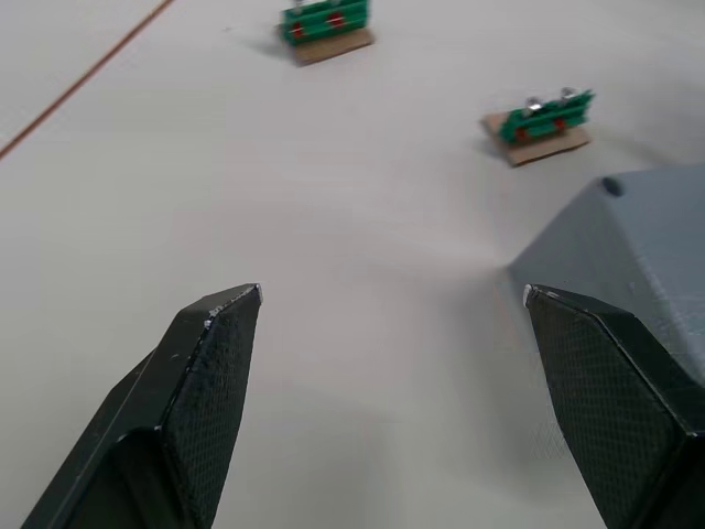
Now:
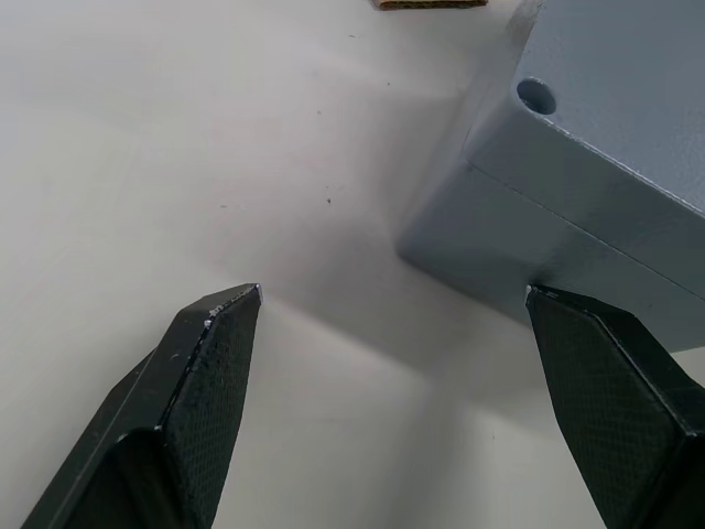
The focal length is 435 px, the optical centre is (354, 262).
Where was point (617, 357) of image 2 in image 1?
on the gripper
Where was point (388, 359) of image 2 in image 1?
hidden
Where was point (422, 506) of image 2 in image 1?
out of view
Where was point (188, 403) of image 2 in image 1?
on the gripper
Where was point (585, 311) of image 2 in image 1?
on the gripper
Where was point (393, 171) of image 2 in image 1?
hidden
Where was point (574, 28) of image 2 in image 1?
out of view
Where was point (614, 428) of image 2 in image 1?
on the gripper
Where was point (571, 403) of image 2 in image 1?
on the gripper
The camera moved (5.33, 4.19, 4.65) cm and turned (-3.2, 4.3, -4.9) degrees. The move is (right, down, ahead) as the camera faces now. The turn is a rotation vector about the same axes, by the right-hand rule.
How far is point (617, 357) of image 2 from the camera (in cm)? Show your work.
In image 1: it moves with the camera, so can't triangulate
Estimated depth ≈ 6.7 cm
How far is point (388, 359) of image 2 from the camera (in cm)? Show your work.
In image 1: hidden, so can't triangulate
Estimated depth ≈ 10.3 cm
